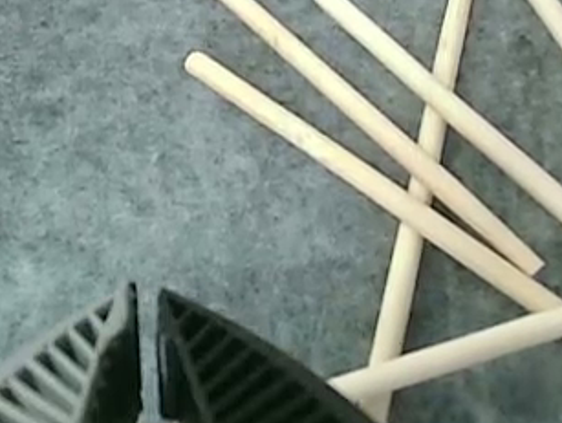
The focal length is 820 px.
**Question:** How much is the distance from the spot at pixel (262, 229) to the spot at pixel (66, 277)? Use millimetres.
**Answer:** approx. 46 mm

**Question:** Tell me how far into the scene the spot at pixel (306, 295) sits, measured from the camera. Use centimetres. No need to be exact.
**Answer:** approx. 19 cm

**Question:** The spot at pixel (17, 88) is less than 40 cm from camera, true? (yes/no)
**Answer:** yes

